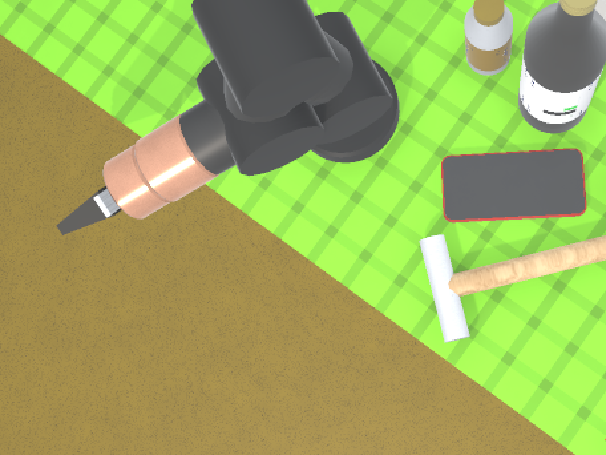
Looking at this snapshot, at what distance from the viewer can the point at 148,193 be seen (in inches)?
36.72

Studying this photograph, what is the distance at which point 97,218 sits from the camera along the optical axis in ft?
3.12

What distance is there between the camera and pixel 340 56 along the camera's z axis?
2.864 feet

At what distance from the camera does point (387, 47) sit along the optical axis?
1069 mm

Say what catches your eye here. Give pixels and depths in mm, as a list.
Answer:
- bottle (488,35): 936 mm

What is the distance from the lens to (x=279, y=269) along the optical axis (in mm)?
1976

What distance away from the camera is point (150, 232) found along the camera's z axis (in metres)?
2.04

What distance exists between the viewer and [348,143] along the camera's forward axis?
3.359ft
